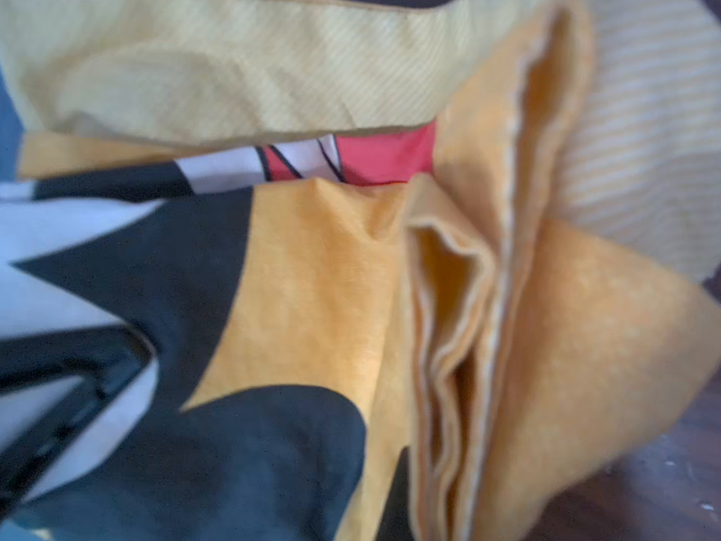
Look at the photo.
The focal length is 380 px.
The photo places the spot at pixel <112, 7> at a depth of 14 cm.
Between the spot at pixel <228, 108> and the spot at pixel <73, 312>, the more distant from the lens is the spot at pixel <228, 108>.
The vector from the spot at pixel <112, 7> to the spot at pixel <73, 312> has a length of 10 cm.
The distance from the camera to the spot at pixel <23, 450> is 13 cm.
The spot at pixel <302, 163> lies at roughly 15 cm from the camera.
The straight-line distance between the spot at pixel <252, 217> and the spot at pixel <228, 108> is 4 cm.
